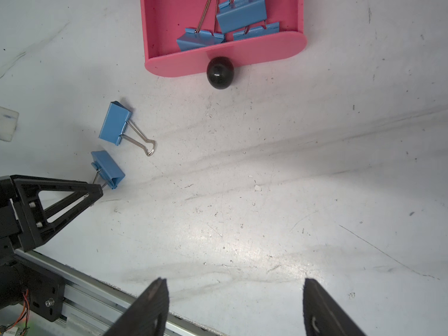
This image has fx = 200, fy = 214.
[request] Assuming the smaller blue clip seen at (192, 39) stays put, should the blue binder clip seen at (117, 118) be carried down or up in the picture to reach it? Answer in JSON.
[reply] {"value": "up"}
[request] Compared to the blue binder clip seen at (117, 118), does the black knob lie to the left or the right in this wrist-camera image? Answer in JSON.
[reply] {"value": "right"}
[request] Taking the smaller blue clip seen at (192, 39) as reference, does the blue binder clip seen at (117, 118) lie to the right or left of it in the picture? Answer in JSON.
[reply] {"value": "left"}
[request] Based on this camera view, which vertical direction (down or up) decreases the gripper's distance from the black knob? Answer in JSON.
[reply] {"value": "up"}
